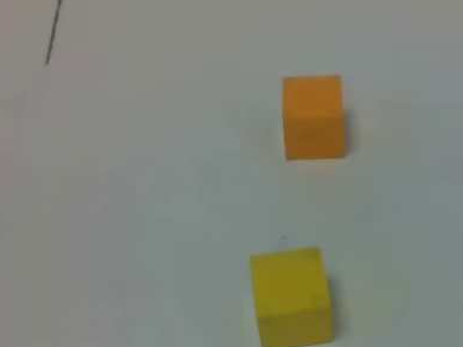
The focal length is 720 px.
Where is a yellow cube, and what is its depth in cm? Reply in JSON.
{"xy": [290, 290], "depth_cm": 38.5}
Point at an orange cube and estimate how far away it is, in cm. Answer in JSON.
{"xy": [312, 100], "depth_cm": 47.6}
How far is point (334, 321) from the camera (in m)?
0.422
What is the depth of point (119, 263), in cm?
44.7
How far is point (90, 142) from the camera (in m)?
0.514
